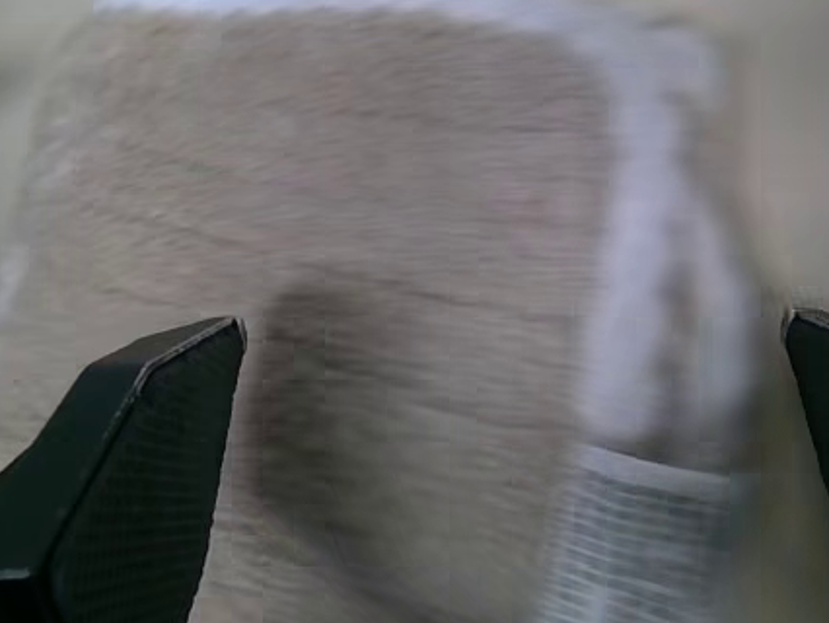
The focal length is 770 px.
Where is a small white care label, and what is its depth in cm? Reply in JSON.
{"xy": [629, 608], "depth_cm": 8.8}
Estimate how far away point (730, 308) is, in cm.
9.5
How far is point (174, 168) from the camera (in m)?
0.136
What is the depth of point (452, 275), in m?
0.110
